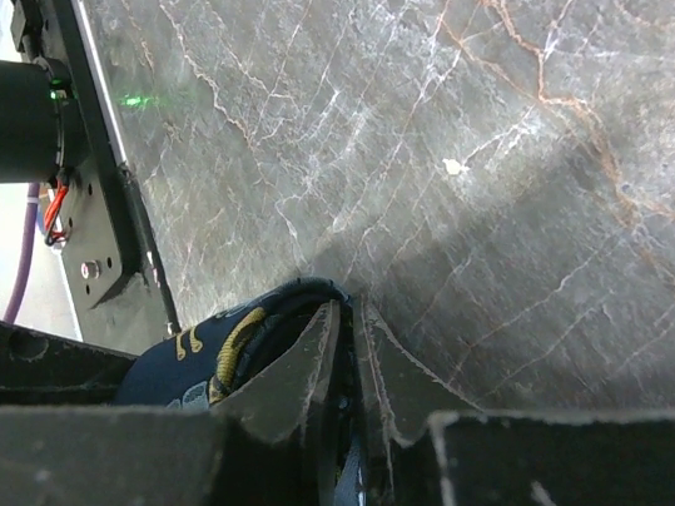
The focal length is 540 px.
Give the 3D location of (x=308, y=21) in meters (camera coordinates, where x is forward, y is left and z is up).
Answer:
(0.158, 0.008, 0.067)

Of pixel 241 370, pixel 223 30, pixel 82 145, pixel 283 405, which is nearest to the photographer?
pixel 283 405

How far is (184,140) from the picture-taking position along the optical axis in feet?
0.72

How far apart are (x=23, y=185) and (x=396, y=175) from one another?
365mm

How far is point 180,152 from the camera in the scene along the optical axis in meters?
0.22

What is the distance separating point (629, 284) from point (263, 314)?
8.1cm

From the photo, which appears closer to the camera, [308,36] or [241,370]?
[241,370]

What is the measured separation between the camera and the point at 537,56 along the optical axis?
108mm

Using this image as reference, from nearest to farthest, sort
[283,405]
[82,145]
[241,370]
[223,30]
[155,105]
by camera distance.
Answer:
1. [283,405]
2. [241,370]
3. [223,30]
4. [155,105]
5. [82,145]

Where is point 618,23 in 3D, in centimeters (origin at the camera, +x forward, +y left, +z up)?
(9.6, -5.1, 4.2)

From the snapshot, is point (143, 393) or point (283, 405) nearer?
point (283, 405)

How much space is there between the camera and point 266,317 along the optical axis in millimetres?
135

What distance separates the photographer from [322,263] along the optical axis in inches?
6.51

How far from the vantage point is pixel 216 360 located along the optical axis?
0.429ft

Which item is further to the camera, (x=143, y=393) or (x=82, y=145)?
(x=82, y=145)

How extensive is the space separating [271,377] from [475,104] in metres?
0.07

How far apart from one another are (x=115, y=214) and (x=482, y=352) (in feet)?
0.66

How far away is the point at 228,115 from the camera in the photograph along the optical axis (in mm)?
194

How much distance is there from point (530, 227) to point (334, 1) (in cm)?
8.4

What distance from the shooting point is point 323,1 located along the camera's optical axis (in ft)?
0.50

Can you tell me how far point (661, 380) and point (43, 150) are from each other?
0.28 metres

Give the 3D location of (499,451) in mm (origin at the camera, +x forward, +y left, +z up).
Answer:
(33, -10, -12)

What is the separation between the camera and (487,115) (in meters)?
0.12
